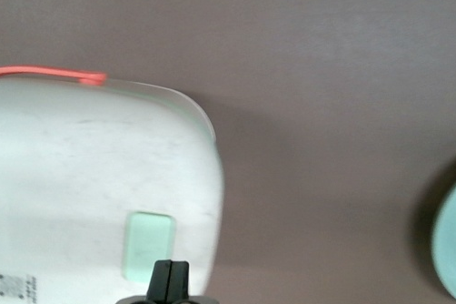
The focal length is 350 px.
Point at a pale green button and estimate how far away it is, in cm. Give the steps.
Pixel: (149, 246)
Endpoints: (123, 245), (172, 250)
Apparent size = √((172 − 123)² + (250 − 245)²) = 49 px
Physical size ≈ 2.8 cm
Distance = focal length × physical size ÷ apparent size = 350 × 2.8 ÷ 49 = 20.0 cm
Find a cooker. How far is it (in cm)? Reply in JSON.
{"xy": [65, 196], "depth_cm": 18.9}
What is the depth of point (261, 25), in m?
0.341
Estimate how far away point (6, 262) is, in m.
0.201
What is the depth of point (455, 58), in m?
0.340
